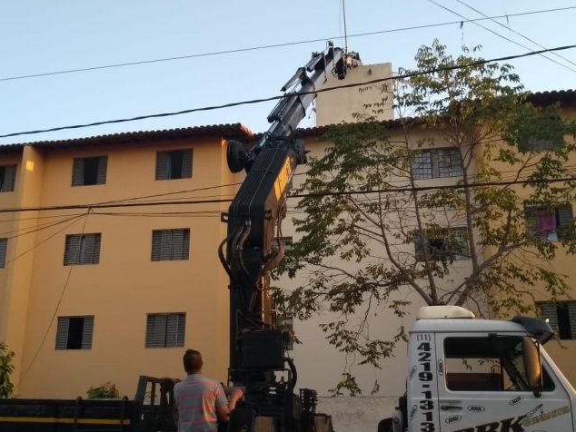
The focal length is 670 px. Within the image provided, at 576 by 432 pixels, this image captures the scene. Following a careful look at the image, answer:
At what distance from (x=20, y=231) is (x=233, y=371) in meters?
16.0

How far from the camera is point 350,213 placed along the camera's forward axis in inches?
620

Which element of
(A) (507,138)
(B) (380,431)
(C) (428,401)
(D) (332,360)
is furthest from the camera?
(D) (332,360)

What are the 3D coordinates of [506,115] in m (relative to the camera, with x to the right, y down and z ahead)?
(4.68, -2.15, 14.53)

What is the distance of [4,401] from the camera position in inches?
287

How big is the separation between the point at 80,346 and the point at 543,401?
55.2ft

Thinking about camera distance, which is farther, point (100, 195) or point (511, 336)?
point (100, 195)

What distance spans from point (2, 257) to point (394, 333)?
42.7 feet

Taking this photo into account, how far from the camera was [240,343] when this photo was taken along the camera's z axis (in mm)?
7970

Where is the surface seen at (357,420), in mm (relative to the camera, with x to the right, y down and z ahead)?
(1334, 3934, 12781)

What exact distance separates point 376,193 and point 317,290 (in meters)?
2.83

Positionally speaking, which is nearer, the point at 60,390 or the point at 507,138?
the point at 507,138

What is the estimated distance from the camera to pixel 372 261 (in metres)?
18.7

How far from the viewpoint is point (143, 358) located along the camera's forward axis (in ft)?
64.6

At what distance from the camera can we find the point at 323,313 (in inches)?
732

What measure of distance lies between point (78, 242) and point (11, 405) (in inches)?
582

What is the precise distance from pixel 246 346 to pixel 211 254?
12.5 meters

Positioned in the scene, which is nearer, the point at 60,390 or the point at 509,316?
the point at 509,316

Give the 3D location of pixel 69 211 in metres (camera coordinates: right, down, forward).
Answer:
(-7.12, -0.16, 21.67)

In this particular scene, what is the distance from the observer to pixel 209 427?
20.9ft

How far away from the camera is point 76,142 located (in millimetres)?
22228

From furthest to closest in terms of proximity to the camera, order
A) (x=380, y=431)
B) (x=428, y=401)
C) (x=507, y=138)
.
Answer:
(x=507, y=138) → (x=380, y=431) → (x=428, y=401)

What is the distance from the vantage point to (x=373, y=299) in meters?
18.0
